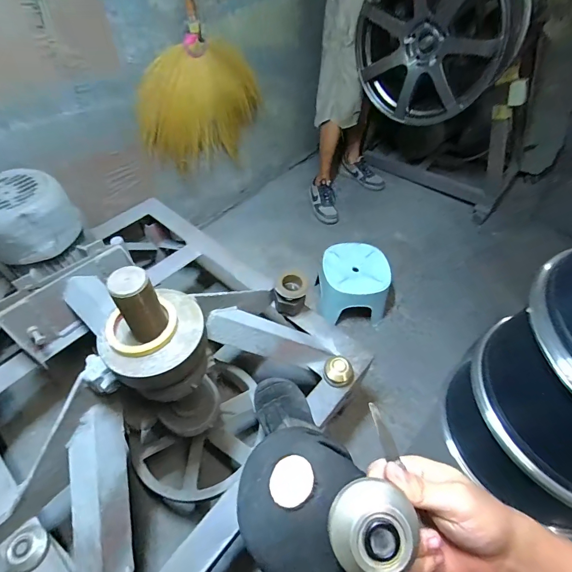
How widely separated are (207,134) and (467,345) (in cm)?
110.7

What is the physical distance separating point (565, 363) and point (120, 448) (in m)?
0.780

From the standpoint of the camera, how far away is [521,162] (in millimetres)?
1556

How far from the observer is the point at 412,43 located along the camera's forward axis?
1.055 meters

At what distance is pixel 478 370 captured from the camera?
82.5 centimetres

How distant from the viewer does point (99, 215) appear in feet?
3.375

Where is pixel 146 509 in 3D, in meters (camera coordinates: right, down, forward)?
(-0.341, 0.544, 0.837)

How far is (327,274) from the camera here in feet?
3.593

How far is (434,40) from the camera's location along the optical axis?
100.7 centimetres

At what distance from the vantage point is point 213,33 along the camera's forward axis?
40.07 inches

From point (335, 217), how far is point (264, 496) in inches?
50.22

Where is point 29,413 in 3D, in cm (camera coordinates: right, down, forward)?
(-74.3, 37.0, 99.4)

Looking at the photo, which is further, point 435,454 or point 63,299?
point 435,454

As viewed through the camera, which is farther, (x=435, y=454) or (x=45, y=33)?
(x=435, y=454)

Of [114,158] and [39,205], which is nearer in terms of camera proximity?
[39,205]

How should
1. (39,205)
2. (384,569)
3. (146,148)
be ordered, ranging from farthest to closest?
(146,148), (39,205), (384,569)

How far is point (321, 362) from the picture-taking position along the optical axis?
797 millimetres

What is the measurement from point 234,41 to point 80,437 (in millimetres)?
1157

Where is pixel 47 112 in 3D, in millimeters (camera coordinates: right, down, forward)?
(-577, -420, 832)

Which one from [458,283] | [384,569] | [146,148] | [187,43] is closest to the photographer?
[384,569]

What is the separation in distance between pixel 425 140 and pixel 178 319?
1.675m

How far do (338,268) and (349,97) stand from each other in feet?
2.077

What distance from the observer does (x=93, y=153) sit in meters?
0.947
